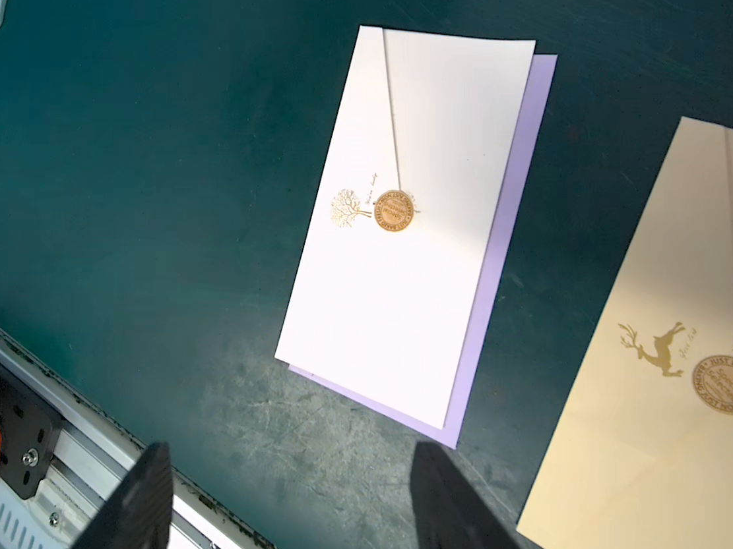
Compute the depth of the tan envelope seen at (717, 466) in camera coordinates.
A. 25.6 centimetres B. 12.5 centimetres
A
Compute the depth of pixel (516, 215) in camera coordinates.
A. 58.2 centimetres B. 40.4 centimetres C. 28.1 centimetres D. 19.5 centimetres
C
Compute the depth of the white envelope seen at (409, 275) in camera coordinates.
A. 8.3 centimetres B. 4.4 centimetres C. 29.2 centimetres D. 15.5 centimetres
C
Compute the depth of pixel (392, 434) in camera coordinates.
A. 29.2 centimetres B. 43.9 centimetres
A
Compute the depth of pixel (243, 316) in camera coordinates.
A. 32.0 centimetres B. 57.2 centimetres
A
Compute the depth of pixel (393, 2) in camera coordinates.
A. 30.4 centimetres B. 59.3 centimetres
A
